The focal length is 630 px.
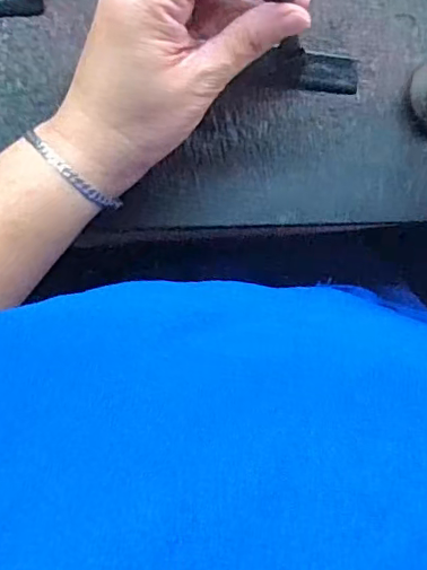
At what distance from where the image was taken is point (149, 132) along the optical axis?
27.8cm

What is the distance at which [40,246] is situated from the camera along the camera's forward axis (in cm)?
29.7

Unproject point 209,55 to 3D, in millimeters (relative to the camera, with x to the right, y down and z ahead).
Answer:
(-2, -102, 271)

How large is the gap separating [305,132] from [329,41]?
5.3 centimetres

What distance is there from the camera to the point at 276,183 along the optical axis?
1.101 ft

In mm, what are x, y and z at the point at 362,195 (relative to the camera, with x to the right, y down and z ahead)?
(81, -49, 335)

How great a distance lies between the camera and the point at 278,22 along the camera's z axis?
26.5 cm

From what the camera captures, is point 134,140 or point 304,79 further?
point 304,79

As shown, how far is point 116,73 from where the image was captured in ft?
0.85

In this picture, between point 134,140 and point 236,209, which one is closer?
point 134,140

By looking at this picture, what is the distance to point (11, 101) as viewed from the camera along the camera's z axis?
33.1 cm

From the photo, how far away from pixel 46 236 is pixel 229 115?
115 millimetres

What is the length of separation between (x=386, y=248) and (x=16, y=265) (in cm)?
24.7

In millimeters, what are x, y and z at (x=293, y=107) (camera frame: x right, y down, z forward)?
(43, -97, 332)

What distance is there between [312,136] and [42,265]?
0.15 m

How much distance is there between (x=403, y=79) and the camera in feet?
1.08

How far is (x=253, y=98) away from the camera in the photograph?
0.33m

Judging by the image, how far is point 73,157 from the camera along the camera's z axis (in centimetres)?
28.0

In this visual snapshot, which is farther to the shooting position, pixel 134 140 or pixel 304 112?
pixel 304 112

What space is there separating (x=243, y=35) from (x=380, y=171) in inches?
4.49

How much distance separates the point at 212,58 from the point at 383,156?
0.12m
